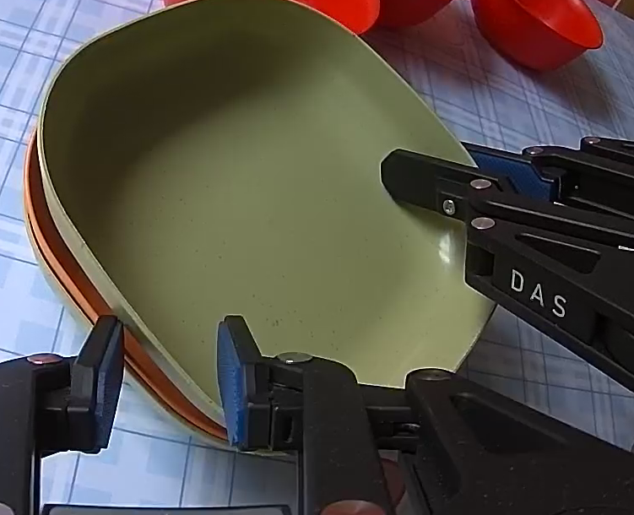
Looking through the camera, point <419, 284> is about 214mm away.
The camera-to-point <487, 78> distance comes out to 382mm.
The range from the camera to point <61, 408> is 92mm.
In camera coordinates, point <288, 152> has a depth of 215mm.
